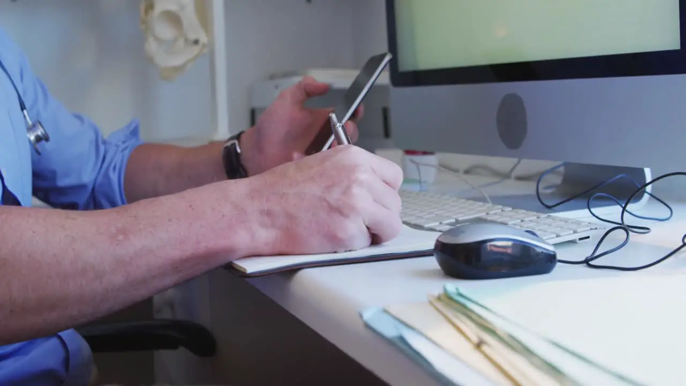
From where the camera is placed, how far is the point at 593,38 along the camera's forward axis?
680 mm

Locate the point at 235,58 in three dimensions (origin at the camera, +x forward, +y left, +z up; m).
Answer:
(1.58, 0.25, 0.32)

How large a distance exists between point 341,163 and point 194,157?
455 mm

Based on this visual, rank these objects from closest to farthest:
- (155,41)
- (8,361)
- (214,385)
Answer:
1. (8,361)
2. (214,385)
3. (155,41)

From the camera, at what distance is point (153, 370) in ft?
4.02

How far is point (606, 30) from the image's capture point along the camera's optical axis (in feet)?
2.18

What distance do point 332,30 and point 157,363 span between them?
929 mm

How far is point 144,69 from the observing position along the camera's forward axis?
4.92 ft

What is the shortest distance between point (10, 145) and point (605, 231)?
1.95ft

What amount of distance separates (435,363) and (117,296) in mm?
296

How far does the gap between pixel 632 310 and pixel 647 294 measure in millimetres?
39

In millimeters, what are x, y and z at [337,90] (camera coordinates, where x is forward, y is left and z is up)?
(1403, 12, 215)

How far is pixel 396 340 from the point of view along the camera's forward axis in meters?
0.33

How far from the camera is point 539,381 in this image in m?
0.26

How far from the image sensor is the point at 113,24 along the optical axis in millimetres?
1470

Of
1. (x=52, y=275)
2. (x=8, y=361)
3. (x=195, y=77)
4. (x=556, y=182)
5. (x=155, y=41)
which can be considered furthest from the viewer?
(x=195, y=77)

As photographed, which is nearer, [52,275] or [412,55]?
[52,275]

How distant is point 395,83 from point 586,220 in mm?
417

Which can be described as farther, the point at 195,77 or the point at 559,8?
the point at 195,77

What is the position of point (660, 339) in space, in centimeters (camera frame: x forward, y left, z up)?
(31, -15, -7)

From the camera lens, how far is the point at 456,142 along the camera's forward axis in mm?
895

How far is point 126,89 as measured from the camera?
1.49 m

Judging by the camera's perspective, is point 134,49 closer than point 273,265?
No
